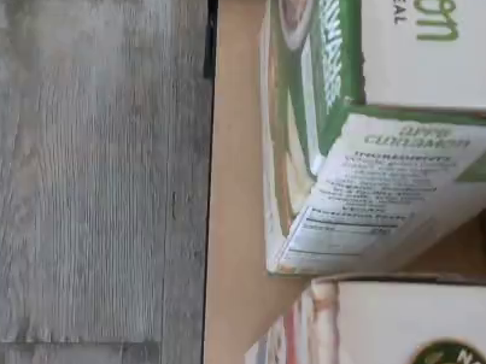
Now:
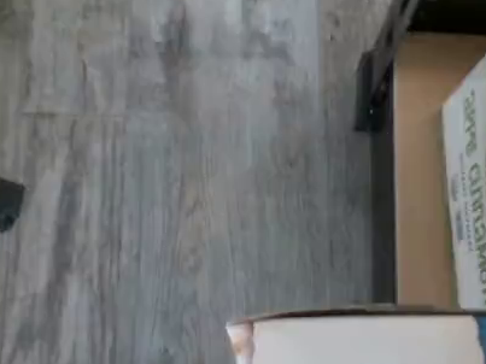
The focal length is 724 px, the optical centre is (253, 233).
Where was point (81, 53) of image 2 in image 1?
out of view
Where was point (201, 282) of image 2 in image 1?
[33, 233]
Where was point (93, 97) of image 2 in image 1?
out of view
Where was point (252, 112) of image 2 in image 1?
[98, 59]
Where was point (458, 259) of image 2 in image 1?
[264, 194]
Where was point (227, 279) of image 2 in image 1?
[61, 230]
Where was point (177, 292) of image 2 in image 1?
[6, 243]
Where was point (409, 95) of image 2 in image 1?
[231, 28]
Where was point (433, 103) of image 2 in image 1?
[256, 36]
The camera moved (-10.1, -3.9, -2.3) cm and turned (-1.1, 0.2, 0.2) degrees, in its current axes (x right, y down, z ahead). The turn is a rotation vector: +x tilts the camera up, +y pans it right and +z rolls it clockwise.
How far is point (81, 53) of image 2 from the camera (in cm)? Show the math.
Same point in image 1: out of view, so can't triangulate
Depth: about 49.6 cm
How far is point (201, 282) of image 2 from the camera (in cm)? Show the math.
Same point in image 1: (33, 233)
Lens distortion: small
Without the rotation = (33, 233) rotated by (1.1, -0.2, -0.2) degrees = (30, 220)
Shift in x = 30 - 201 = -171 px
Pixels from centre = 30 - 253 = -223 px
Depth = (focal length * move right - pixels from centre * move ahead) / shift = (724 * (-10.1) - (-223) * (-2.3)) / (-171) = (-7312.4 - 512.9) / (-171) = -7825.3 / (-171) = 45.8 cm
